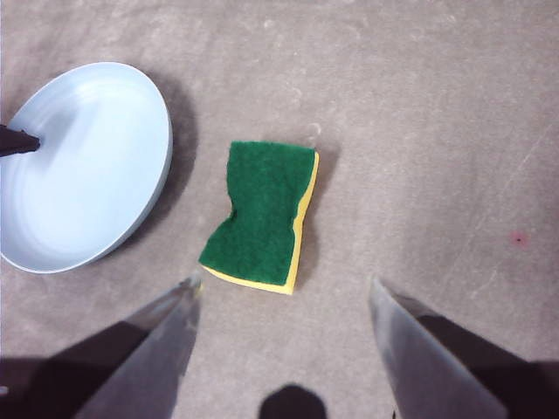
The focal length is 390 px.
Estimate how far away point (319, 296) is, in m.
0.280
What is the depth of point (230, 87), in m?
0.360
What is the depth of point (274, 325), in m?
0.283
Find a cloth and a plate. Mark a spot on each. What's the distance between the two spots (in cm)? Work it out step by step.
Cloth: at (260, 214), depth ≈ 27.6 cm
Plate: at (86, 165), depth ≈ 37.3 cm
Difference across the image ≈ 17.6 cm
Depth difference = 37.3 − 27.6 = 9.7 cm
Distance = √(difference across the image² + depth difference²) = √(17.6² + 9.7²) = 20.1 cm
